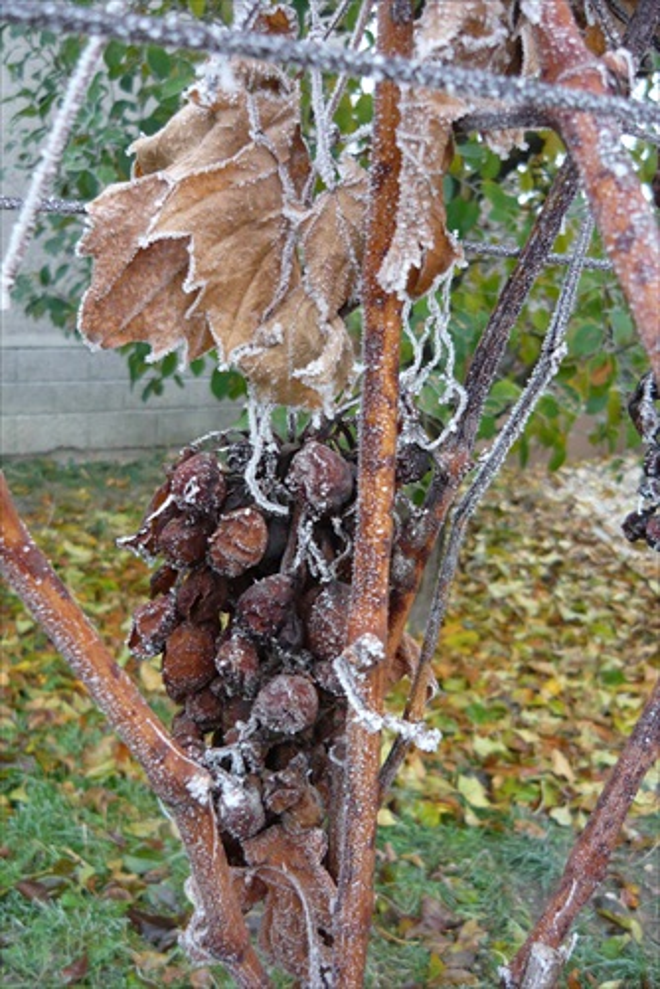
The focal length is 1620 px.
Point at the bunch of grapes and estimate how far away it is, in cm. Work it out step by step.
Location: (255, 620)
Opposite edges: (240, 861), (244, 438)
Size in the image = √((244 − 240)² + (861 − 438)²) = 423 px
Physical size ≈ 12.7 cm
Distance = focal length × physical size / size in the image = 1620 × 12.7 / 423 = 48.6 cm
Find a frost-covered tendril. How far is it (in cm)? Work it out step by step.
Location: (431, 366)
Opposite edges: (429, 449), (451, 268)
Size in the image = √((451 − 429)² + (449 − 268)²) = 182 px
Physical size ≈ 5.3 cm
Distance = focal length × physical size / size in the image = 1620 × 5.3 / 182 = 47.2 cm
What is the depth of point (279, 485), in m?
0.489
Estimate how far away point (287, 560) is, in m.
0.489
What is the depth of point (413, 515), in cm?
48.7
